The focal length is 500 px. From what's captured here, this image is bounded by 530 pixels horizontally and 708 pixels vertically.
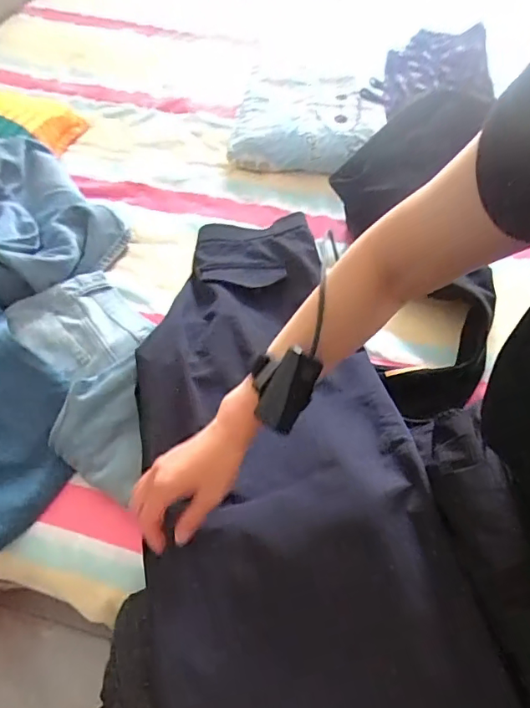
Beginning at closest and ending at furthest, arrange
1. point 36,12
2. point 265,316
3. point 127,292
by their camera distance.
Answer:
point 265,316 → point 127,292 → point 36,12

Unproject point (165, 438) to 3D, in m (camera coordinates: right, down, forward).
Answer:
(-0.114, 0.100, 0.581)

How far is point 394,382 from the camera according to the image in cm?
62.8

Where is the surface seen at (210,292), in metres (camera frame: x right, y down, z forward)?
(-0.079, -0.088, 0.761)

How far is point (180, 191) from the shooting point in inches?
39.42

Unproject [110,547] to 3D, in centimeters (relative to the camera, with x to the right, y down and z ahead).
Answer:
(-17.6, 22.3, 56.9)

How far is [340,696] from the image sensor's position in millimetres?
388

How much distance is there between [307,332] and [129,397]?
0.263m

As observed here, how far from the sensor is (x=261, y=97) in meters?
1.036

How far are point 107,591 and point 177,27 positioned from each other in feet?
5.142

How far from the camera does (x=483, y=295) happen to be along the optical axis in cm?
63.2

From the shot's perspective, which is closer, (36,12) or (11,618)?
(11,618)

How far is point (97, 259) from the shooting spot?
34.19 inches

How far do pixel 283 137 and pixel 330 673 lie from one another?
0.876m

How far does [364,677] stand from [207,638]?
0.145 metres

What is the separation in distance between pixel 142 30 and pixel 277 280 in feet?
3.713

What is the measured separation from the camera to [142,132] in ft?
3.952

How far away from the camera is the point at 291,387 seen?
1.355 ft

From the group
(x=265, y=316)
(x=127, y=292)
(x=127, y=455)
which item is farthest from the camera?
(x=127, y=292)

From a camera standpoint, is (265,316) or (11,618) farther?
(11,618)

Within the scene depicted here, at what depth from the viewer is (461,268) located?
390mm

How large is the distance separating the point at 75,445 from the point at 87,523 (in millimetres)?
93
